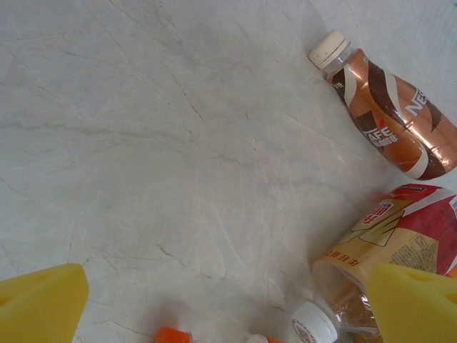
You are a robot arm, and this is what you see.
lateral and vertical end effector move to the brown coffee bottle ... 143 mm to the right, 9 mm up
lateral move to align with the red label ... 169 mm to the right
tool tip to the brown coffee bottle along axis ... 169 mm
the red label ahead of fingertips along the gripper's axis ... 114 mm
